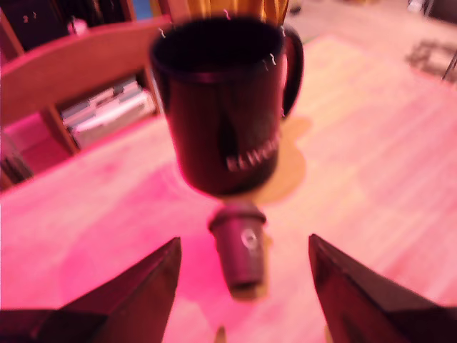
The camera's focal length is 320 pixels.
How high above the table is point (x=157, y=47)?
Its height is 3.7 inches.
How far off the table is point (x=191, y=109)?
It's 3.0 inches up.
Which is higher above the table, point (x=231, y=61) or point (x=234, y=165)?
Point (x=231, y=61) is higher.
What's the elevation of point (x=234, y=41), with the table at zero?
Its height is 3.2 inches.
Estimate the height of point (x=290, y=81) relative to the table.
It's 1.7 inches up.
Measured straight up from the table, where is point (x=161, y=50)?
Its height is 3.6 inches.
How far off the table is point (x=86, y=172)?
Its height is 0.0 inches.
